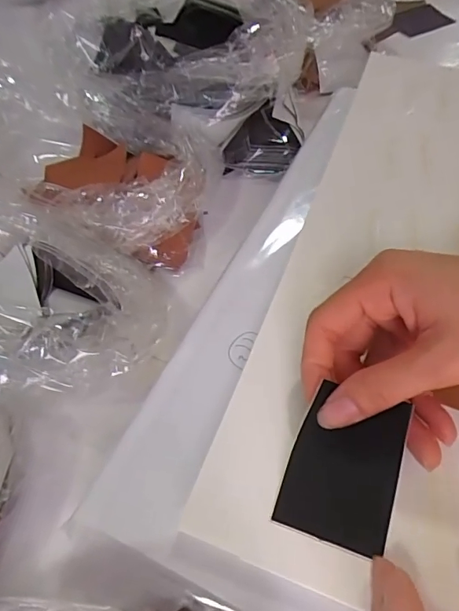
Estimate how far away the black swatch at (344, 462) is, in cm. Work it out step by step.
Opposite edges: (404, 401), (362, 556)
True size ≈ 7.1 cm
Size in the image = √((404 - 362)² + (556 - 401)²) = 161 px
Focal length ≈ 460 px
Depth = focal length · true size / size in the image = 460 · 7.1 / 161 = 20.3 cm
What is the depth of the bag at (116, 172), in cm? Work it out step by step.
Opposite edges: (49, 164), (180, 268)
True size ≈ 12.9 cm
Size in the image = √((180 - 49)² + (268 - 164)²) = 167 px
Depth = focal length · true size / size in the image = 460 · 12.9 / 167 = 35.5 cm
